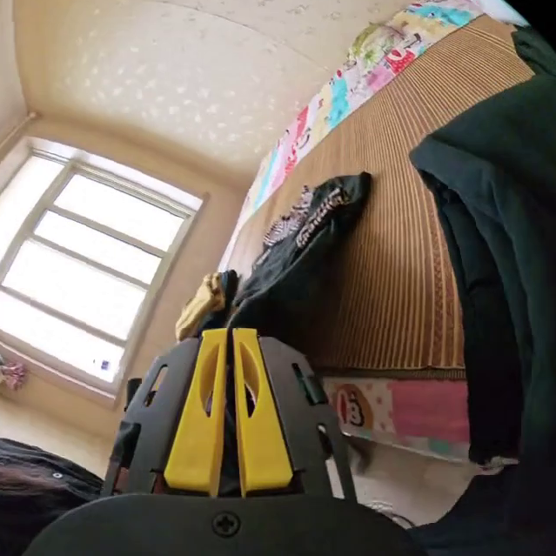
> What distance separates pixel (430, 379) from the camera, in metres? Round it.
0.20
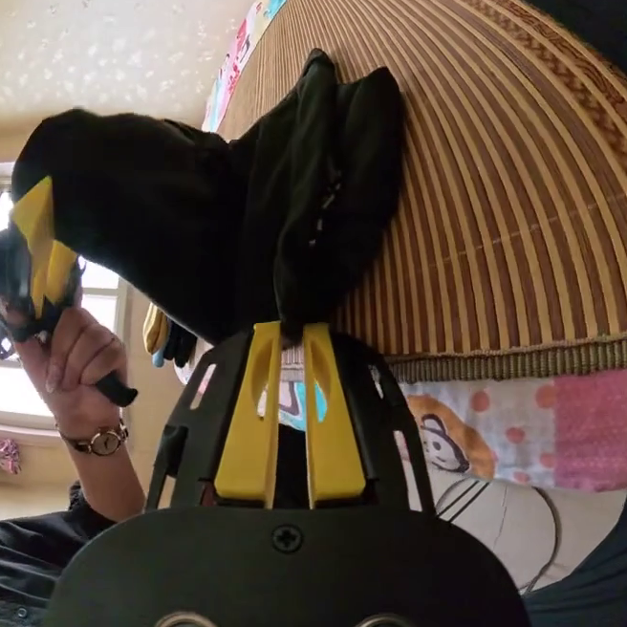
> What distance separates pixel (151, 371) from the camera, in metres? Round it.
1.36
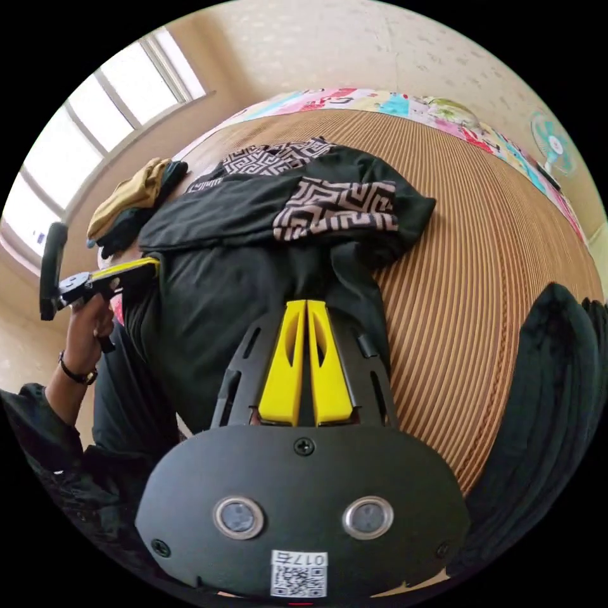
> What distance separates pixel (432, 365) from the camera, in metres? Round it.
0.12
